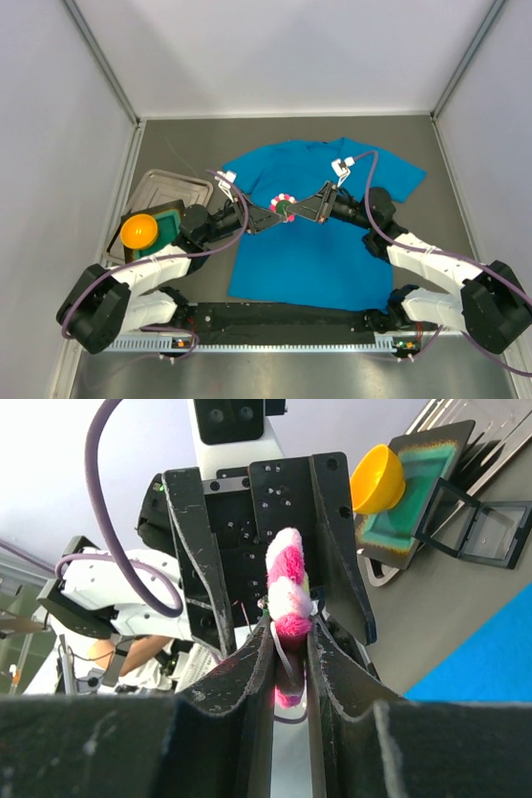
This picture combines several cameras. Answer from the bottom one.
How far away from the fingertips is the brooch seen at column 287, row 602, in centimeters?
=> 3.0 cm
